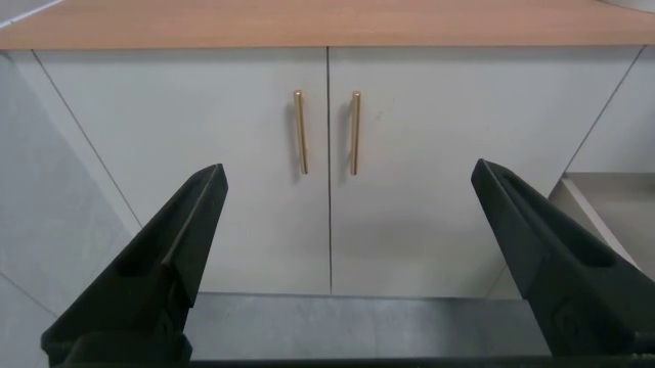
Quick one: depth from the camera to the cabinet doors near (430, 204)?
62.1 centimetres

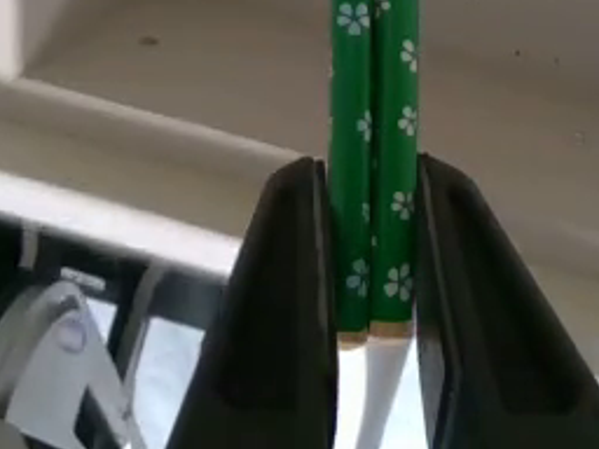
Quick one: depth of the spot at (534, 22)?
34.8 centimetres

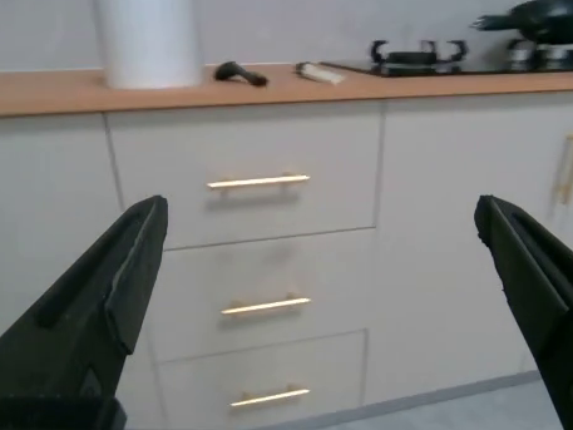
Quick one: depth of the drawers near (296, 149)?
62.5 centimetres

